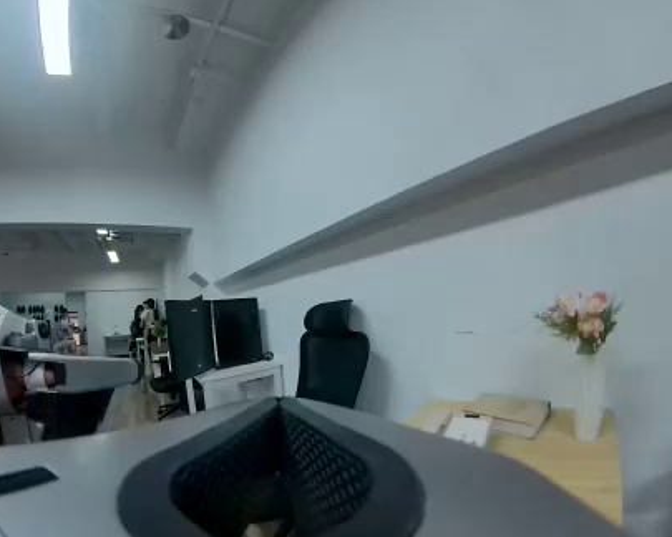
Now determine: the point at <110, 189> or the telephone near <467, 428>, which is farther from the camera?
the point at <110, 189>

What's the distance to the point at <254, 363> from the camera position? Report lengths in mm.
1710 mm

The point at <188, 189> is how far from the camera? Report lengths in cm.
261.7 cm

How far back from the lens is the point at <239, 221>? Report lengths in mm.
1948 mm

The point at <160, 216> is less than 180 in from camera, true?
yes

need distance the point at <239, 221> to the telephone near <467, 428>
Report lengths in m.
1.964 m

